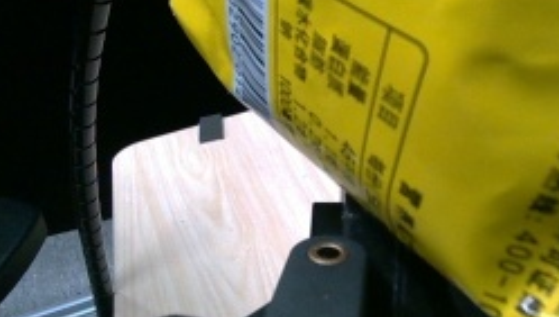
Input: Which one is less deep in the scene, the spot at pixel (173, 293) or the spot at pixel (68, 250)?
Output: The spot at pixel (173, 293) is nearer.
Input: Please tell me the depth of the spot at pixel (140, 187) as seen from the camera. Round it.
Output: It's about 39cm away.
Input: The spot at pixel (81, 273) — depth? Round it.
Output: Somewhere near 132cm.
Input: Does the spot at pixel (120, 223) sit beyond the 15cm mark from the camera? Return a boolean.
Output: true
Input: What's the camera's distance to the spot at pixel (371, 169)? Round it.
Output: It's 7cm away.
